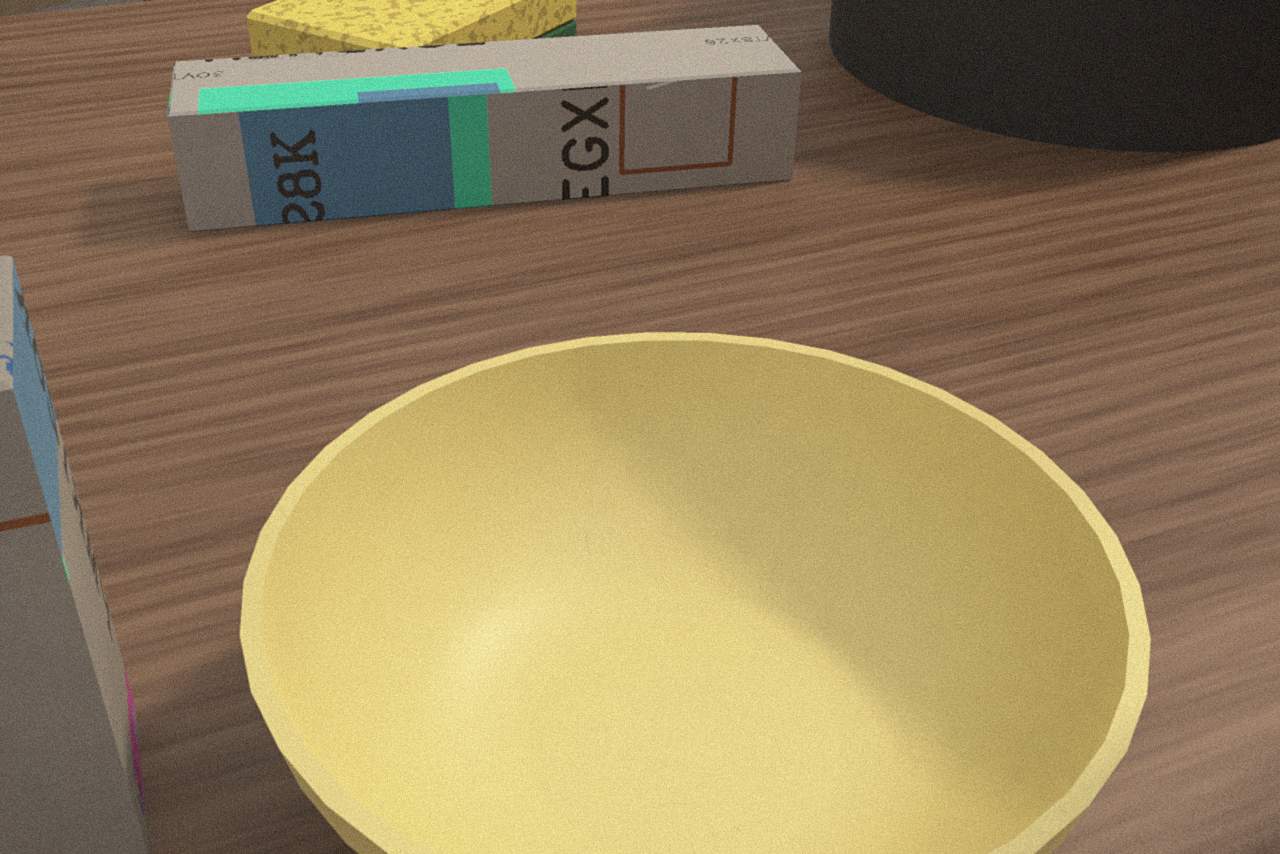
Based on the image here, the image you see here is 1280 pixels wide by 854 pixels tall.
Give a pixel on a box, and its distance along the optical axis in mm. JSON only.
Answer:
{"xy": [479, 124], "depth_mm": 403}

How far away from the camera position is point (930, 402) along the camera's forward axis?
0.842 ft

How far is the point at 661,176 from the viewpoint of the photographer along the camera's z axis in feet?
1.399

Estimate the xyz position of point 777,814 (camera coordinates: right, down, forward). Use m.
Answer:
(0.023, 0.064, 0.226)

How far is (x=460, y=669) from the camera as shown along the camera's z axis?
0.810 ft

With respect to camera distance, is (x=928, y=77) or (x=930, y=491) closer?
(x=930, y=491)

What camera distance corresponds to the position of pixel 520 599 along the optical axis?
261 millimetres

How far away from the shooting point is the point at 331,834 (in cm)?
22.6

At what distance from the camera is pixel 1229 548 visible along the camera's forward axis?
0.953ft

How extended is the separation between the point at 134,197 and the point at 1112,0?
31.0 centimetres

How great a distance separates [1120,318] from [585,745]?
0.686 feet

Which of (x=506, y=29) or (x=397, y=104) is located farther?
(x=506, y=29)

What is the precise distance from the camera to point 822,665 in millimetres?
254

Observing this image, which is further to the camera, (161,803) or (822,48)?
(822,48)

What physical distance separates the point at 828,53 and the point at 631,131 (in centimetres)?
15.3

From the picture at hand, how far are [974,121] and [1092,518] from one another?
279 millimetres

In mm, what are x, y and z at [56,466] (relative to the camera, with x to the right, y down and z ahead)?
(-84, 6, 199)

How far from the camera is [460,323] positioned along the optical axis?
36.2 cm
